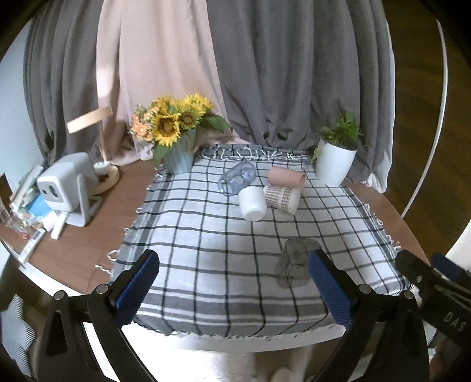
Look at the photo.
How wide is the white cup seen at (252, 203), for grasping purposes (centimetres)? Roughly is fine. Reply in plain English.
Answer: That'd be about 6 centimetres.
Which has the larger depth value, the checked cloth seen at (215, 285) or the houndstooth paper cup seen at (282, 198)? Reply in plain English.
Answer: The houndstooth paper cup lies farther out.
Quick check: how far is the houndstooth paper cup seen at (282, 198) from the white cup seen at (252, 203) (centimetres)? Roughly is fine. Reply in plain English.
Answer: Best guess: 8 centimetres.
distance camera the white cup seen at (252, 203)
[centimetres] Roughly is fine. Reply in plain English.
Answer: That's 41 centimetres.
